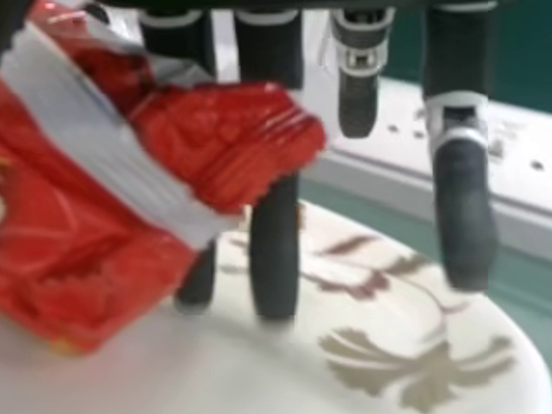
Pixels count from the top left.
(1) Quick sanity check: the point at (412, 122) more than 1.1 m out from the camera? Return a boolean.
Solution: False
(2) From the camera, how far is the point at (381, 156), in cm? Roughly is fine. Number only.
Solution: 43
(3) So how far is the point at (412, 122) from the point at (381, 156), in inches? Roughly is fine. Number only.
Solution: 2
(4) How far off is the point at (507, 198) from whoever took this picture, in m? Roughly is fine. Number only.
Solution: 0.37
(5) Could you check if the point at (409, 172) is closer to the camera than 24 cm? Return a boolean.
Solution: False
